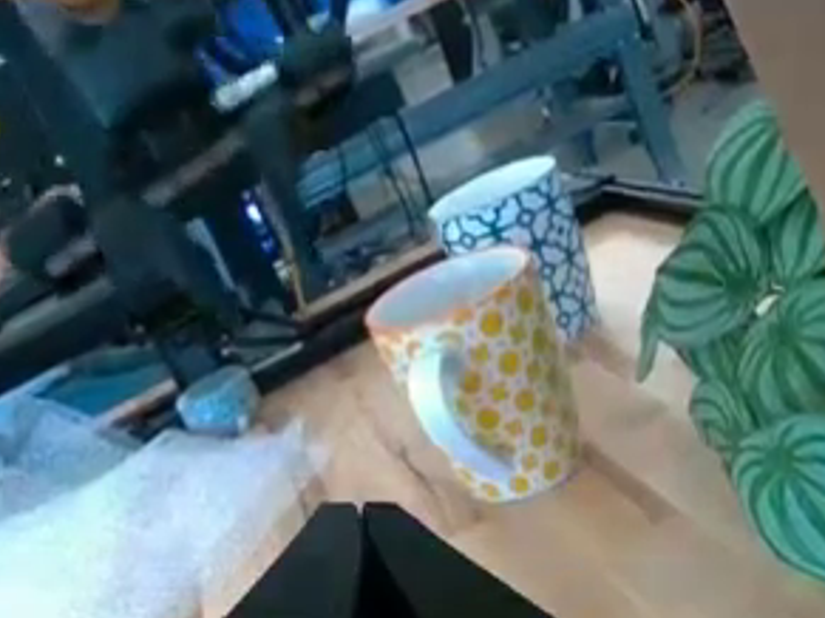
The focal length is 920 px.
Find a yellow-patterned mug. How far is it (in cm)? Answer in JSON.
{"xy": [463, 330], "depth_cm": 40.5}
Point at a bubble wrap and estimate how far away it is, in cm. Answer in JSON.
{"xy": [41, 585], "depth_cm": 58.3}
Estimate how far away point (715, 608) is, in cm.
31.5
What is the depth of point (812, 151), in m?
0.19
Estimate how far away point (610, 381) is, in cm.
48.0
